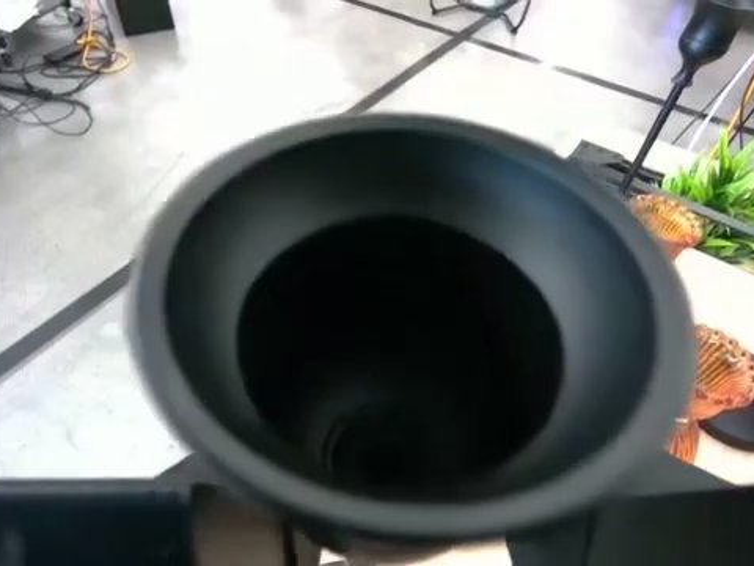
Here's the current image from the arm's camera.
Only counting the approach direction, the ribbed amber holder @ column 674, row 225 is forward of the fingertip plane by 15 centimetres.
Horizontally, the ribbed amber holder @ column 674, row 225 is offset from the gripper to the right.
